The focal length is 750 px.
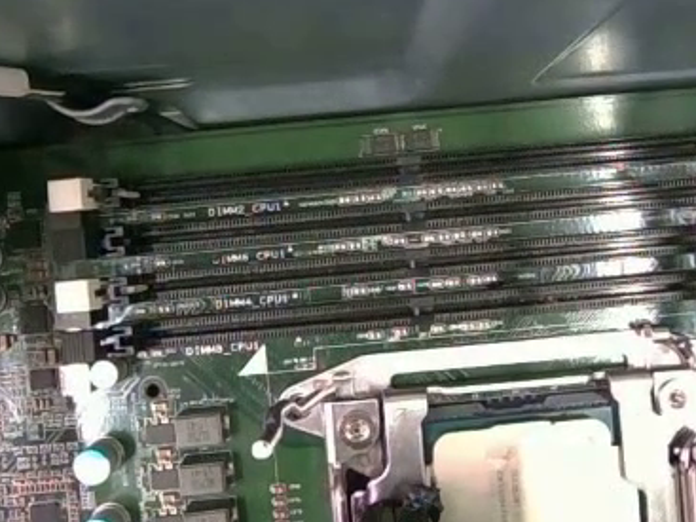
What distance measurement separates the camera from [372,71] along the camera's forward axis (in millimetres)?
149

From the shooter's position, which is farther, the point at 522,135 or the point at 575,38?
the point at 522,135

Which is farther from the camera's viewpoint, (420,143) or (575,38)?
(420,143)

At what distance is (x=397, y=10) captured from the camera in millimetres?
110

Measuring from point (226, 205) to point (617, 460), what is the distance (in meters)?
0.102

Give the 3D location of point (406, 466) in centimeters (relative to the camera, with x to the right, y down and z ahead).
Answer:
(1.3, 4.4, 16.3)

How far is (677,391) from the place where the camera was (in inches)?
6.47

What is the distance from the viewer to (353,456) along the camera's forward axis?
0.166m

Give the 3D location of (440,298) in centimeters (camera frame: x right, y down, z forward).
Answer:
(2.1, 0.8, 16.8)

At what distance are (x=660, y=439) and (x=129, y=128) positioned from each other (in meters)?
0.136

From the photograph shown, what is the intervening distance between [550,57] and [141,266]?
0.096m

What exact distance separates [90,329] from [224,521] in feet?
0.166

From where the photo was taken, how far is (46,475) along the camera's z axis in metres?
0.170

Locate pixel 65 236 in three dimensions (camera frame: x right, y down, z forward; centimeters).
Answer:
(-5.8, -0.5, 15.3)

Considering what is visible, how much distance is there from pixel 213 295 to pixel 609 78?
99mm

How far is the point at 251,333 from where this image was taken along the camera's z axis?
0.555ft

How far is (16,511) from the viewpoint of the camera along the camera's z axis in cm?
17.0

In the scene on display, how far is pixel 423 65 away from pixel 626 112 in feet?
0.173

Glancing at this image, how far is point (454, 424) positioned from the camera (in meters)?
0.165

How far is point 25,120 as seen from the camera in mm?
150
